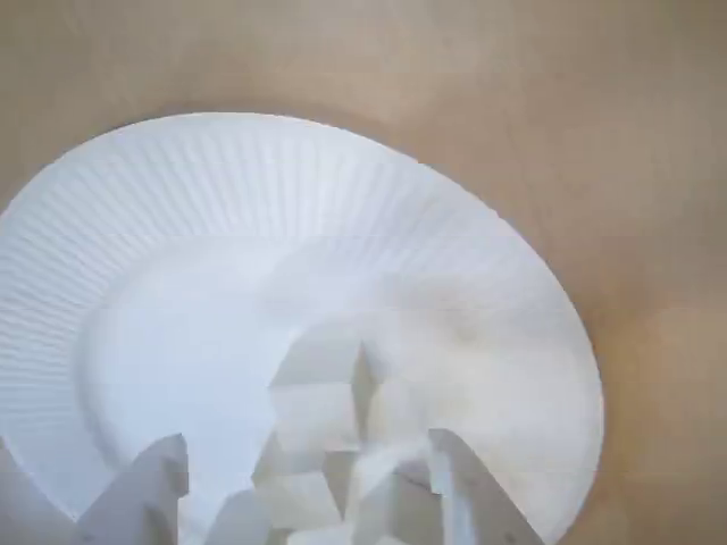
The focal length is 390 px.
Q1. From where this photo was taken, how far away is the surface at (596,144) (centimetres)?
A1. 8.9 cm.

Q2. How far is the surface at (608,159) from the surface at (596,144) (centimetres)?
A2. 0.4 cm.

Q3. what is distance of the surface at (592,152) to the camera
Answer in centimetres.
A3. 9.0 cm.

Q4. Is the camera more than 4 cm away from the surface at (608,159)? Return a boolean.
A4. True

